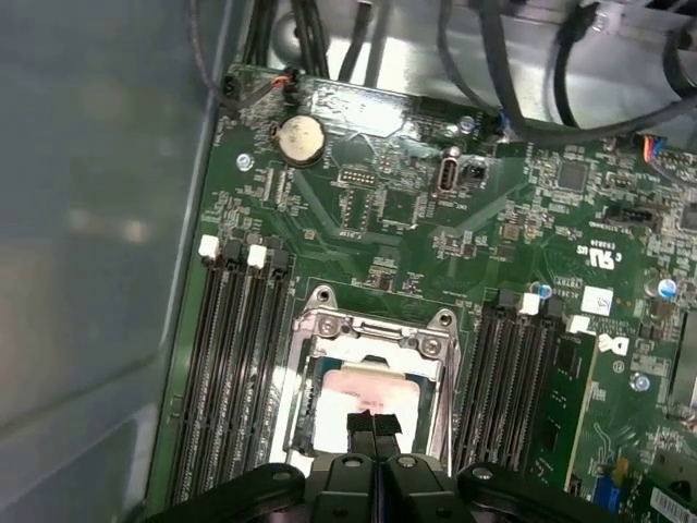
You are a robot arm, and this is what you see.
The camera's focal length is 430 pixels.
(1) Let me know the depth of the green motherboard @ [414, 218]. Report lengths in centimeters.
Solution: Estimated at 19.7 cm.
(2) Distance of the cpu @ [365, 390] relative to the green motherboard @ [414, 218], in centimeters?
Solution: About 8.0 cm, straight-line.
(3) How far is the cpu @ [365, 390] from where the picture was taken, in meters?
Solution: Maybe 0.189 m.
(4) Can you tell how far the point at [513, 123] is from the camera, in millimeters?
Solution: I'd estimate 173 mm.
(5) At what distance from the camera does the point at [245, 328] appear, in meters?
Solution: Approximately 0.196 m.
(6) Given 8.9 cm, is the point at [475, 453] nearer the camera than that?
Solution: No.
